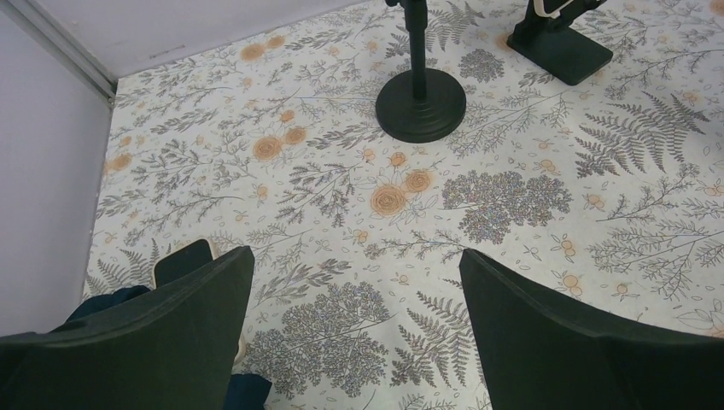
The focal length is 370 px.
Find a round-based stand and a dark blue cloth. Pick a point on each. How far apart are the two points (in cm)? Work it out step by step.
Round-based stand: at (418, 121), depth ≈ 44.1 cm
Dark blue cloth: at (248, 390), depth ≈ 31.6 cm
Difference in the image plane ≈ 31.0 cm
Depth difference = 44.1 − 31.6 = 12.5 cm
Distance = √(difference in the image plane² + depth difference²) = √(31.0² + 12.5²) = 33.4 cm
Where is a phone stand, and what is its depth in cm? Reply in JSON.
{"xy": [549, 43], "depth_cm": 47.3}
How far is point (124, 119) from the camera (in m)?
0.562
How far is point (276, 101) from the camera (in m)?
0.521
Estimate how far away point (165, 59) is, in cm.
61.2
